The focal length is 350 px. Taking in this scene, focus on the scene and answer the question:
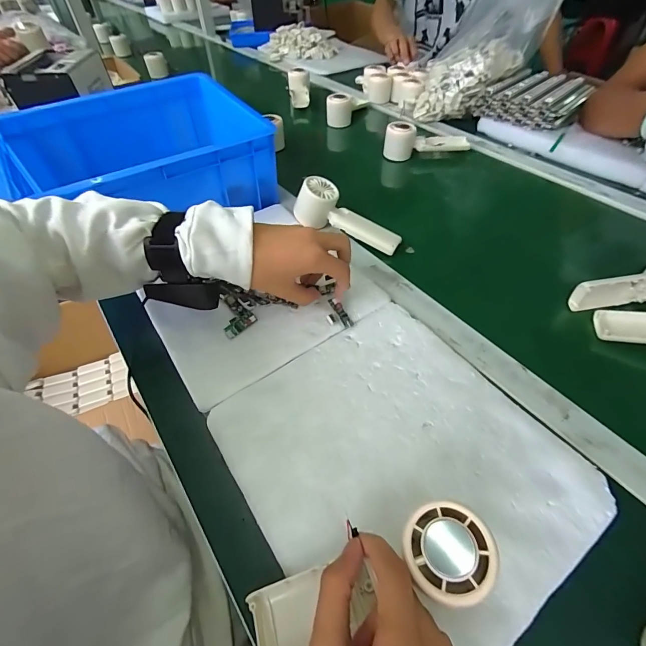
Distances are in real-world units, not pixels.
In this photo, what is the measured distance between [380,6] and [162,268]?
1326mm

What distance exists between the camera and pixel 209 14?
5.295 ft

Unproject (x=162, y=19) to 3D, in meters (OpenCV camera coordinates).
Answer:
(-0.708, -1.335, 1.529)

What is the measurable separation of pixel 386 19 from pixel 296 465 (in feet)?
4.773

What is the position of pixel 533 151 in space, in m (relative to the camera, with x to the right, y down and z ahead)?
(0.407, -0.333, 0.675)

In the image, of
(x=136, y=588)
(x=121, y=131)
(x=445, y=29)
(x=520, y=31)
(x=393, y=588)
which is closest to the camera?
(x=393, y=588)

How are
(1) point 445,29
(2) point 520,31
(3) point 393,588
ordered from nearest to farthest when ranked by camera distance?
(3) point 393,588, (2) point 520,31, (1) point 445,29

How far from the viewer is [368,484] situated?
0.288 meters

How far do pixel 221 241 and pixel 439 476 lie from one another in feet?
0.907

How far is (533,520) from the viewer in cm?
26.9

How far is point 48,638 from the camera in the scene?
0.216 meters

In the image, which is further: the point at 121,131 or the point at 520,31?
the point at 520,31

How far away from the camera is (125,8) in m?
2.000

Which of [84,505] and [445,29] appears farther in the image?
[445,29]

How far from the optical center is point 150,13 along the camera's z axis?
1.645 metres

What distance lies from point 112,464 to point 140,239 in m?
0.186

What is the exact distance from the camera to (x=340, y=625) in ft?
0.642

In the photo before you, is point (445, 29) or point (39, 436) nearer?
point (39, 436)

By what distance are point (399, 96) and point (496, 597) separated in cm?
96.7

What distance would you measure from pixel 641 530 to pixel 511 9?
0.870 m

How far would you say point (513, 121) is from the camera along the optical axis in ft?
2.289

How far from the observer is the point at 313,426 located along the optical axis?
0.325 meters

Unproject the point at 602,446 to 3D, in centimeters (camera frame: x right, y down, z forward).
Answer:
(25.2, 11.1, 31.4)
